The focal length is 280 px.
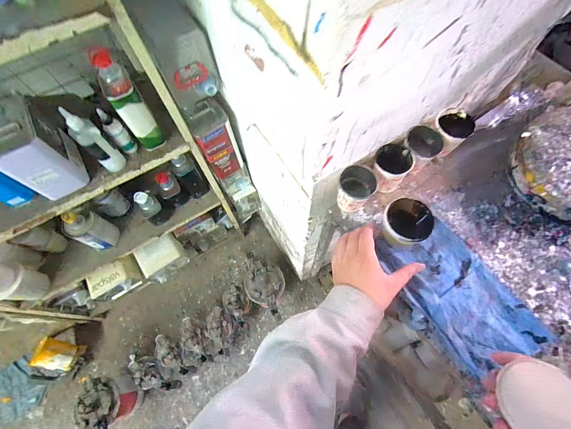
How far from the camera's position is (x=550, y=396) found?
26.6 centimetres

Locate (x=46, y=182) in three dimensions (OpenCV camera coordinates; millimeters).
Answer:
(-484, -66, 574)

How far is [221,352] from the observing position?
1.149 metres

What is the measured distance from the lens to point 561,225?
53.1 centimetres

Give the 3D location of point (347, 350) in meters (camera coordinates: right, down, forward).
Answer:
(0.080, 0.174, 0.364)

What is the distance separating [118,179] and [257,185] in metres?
0.484

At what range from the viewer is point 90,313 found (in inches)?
42.20

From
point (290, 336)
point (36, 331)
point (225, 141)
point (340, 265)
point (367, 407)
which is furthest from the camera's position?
point (367, 407)

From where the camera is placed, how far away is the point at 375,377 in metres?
1.173

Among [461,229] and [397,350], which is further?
[397,350]

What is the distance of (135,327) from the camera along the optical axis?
1203 mm

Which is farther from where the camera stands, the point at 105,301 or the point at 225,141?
the point at 105,301

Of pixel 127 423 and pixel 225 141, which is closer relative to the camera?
pixel 225 141

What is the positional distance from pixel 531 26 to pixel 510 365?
1.612 ft

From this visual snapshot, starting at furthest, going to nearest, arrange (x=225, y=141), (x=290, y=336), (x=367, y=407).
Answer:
(x=367, y=407) → (x=225, y=141) → (x=290, y=336)

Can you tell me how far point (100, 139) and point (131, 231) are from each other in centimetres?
43.1

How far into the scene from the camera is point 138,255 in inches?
39.98

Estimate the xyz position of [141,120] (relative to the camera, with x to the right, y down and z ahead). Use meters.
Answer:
(-0.317, -0.208, 0.626)

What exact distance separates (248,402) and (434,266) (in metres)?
0.383

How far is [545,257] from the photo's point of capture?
50.7 cm

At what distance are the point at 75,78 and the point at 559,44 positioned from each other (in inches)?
56.26

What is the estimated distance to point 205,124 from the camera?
71.6 cm

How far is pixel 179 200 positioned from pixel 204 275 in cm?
47.8
